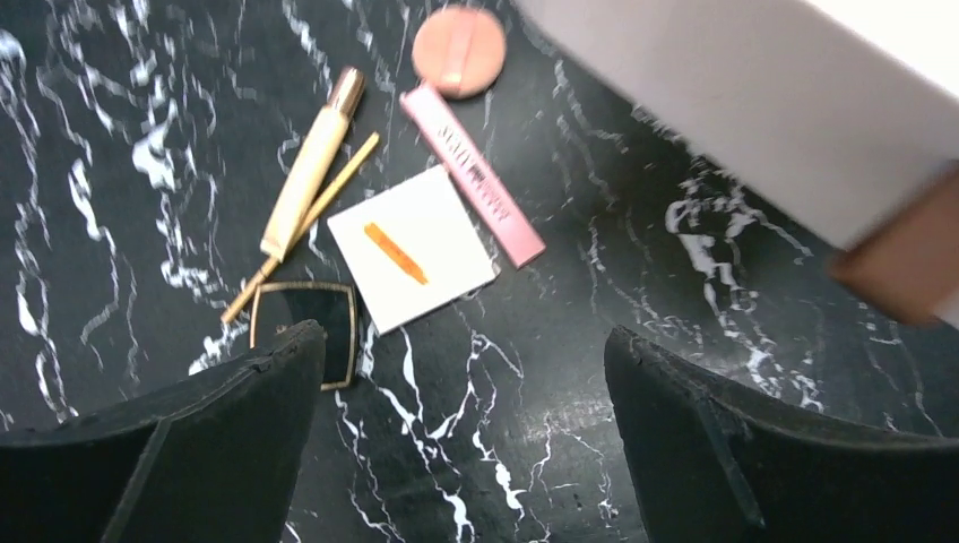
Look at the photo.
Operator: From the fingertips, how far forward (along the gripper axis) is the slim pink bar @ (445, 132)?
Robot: 17.9 cm
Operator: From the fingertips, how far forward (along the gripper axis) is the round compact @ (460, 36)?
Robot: 23.1 cm
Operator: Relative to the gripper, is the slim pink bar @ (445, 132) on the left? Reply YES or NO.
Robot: YES
